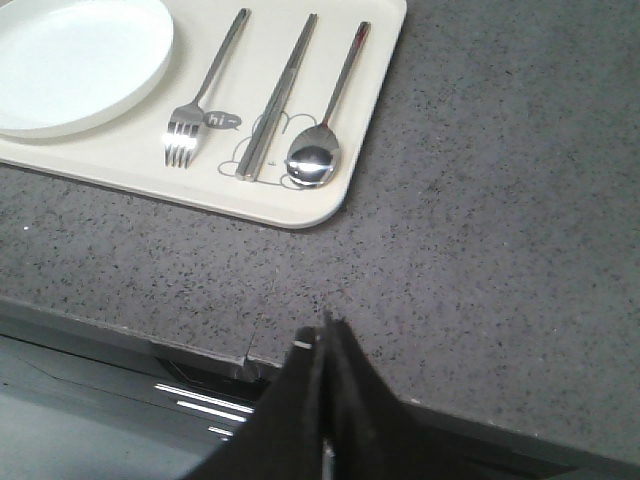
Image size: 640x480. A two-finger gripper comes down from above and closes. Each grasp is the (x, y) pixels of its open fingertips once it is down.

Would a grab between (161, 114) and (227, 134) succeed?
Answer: Yes

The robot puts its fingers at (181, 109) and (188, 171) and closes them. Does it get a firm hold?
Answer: No

